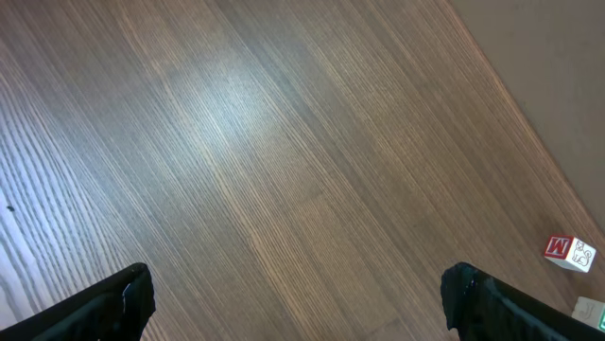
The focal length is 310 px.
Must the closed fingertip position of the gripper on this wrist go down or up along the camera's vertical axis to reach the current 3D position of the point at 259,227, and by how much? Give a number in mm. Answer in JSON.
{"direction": "down", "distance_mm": 29}

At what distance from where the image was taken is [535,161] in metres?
0.394

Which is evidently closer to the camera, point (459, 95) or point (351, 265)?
point (351, 265)

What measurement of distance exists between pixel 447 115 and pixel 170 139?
337mm

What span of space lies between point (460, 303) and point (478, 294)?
1.1 cm

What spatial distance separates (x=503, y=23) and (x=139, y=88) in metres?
0.481

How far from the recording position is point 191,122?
349mm

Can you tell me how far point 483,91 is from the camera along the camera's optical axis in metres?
0.400

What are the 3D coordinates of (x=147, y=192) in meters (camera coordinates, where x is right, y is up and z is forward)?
(-0.168, -0.023, 0.332)

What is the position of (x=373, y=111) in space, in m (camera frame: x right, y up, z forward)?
(0.087, 0.074, 0.377)

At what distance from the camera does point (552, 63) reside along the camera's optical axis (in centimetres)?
41.9

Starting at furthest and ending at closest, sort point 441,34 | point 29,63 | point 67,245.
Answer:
point 441,34 → point 29,63 → point 67,245

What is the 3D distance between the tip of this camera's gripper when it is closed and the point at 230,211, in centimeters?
25.7

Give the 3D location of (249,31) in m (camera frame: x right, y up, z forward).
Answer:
(-0.065, 0.170, 0.373)

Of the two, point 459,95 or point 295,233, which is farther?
point 459,95

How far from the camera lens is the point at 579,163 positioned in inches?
15.66

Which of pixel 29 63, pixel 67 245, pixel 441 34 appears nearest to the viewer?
pixel 67 245

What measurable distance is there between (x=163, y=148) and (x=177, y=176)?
3.6 cm

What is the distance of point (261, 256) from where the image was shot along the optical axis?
337 millimetres

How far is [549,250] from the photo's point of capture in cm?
36.8

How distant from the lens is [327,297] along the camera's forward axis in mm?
339

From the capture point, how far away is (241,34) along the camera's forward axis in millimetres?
371

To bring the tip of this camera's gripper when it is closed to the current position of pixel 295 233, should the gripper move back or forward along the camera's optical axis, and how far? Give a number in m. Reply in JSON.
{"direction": "forward", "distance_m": 0.250}

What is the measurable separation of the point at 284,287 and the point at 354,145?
0.181 metres

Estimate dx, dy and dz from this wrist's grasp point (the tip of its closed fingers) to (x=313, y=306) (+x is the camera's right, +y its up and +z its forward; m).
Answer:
(0.013, -0.114, 0.241)

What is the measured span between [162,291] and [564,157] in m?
0.515

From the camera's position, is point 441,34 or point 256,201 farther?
point 441,34
